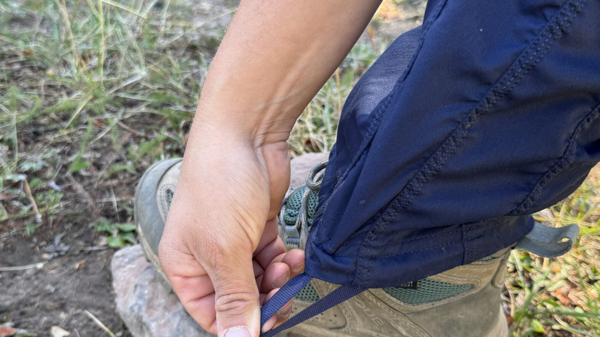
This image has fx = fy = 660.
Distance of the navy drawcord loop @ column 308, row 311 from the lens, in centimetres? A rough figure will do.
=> 37
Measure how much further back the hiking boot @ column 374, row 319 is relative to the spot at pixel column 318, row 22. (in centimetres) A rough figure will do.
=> 13
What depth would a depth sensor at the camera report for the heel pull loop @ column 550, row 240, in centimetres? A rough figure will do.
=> 39
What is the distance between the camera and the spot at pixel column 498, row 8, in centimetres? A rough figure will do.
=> 27
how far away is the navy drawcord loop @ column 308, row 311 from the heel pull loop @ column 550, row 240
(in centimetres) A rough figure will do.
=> 15
